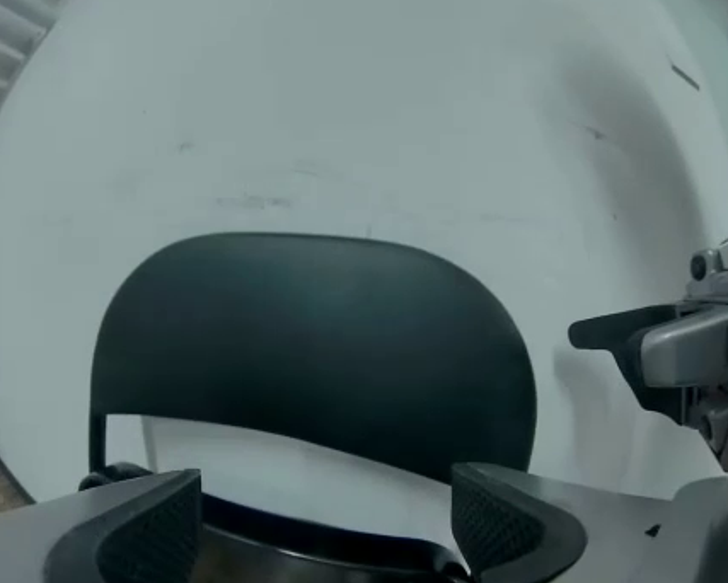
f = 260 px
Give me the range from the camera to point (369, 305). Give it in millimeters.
198

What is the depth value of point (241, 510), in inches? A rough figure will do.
6

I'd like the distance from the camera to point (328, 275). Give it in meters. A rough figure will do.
0.20

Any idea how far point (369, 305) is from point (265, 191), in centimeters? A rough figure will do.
16

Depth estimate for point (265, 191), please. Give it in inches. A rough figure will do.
10

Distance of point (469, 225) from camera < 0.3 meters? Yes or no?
Yes

